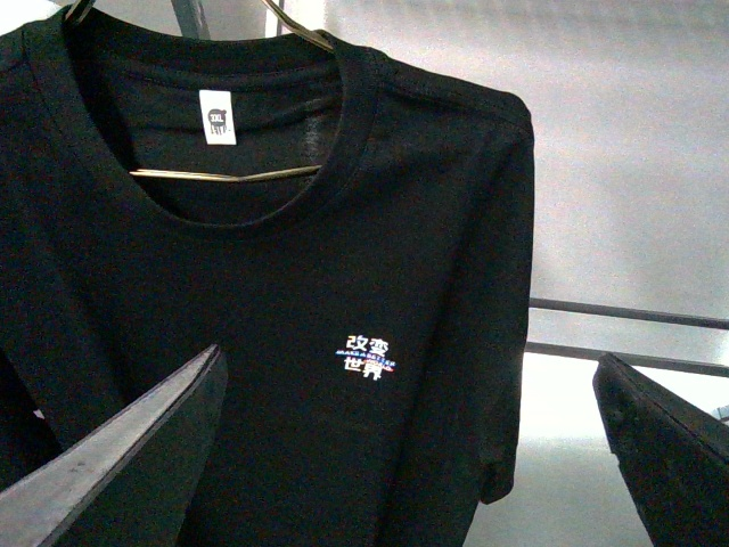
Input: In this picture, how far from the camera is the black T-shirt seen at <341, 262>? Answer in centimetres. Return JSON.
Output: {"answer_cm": 30.3}
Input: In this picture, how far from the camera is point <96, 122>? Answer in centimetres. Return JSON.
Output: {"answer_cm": 26.8}
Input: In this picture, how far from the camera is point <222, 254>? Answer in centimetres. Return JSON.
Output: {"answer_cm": 29.5}
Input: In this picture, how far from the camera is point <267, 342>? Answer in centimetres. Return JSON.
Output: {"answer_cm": 33.5}
